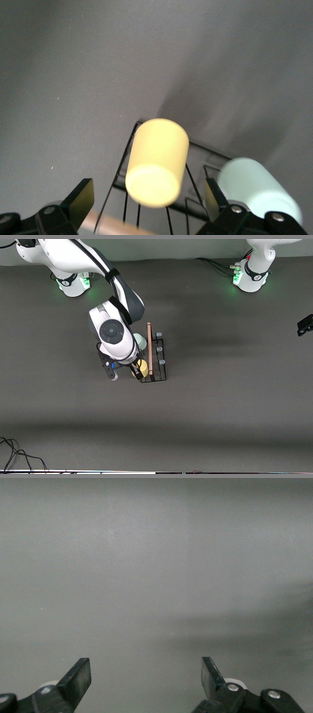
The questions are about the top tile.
range the mint cup at (254, 188) to the yellow cup at (159, 156) ... 114 mm
the yellow cup at (159, 156) real-world length ... 103 mm
the yellow cup at (159, 156) physical width ... 62 mm
estimated depth of the mint cup at (254, 188) ... 209 mm
